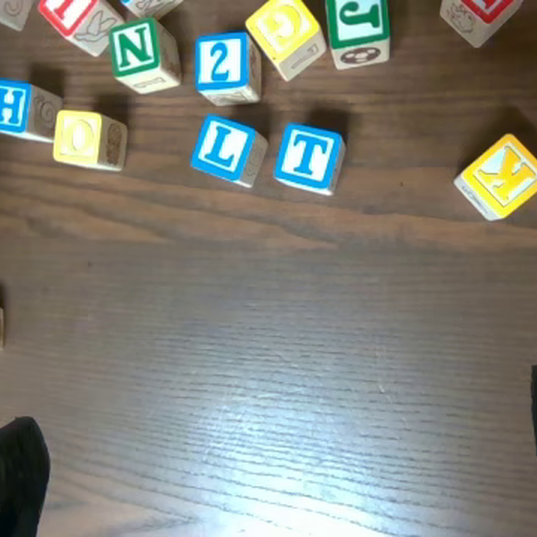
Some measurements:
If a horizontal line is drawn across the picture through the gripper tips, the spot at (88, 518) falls below it.
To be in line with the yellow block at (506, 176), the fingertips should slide 4 inches to the right.
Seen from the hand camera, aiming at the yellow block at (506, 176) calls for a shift up.
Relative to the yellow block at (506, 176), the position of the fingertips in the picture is lower.
